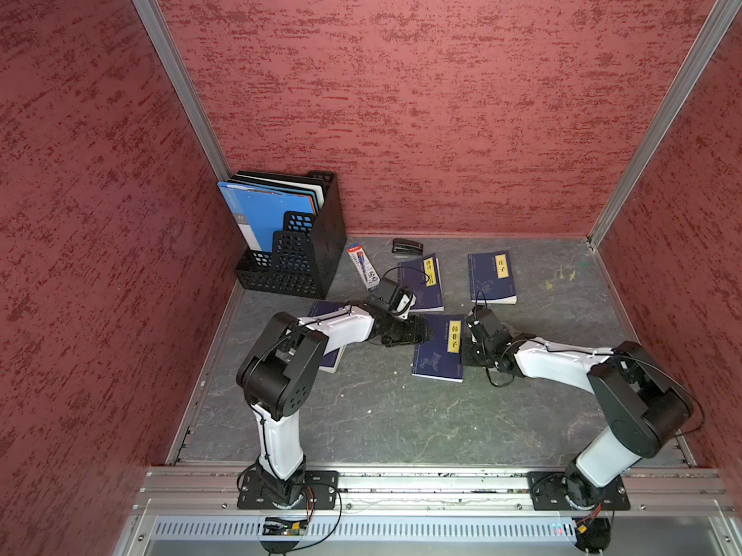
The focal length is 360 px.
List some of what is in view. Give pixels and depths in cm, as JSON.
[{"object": "blue folder in organizer", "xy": [262, 215], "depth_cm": 92.7}, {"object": "aluminium mounting rail", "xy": [650, 491], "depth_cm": 77.2}, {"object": "dark folders in organizer", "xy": [315, 187], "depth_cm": 91.7}, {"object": "black mesh file organizer", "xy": [305, 239], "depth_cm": 86.7}]
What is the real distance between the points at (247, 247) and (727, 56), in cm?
126.2
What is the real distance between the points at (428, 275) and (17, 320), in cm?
85.6
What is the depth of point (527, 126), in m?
0.95
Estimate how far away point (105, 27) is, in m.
0.66
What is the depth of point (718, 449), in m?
0.78
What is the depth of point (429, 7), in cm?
74.6
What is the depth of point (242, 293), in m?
1.10
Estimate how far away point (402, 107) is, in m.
0.91
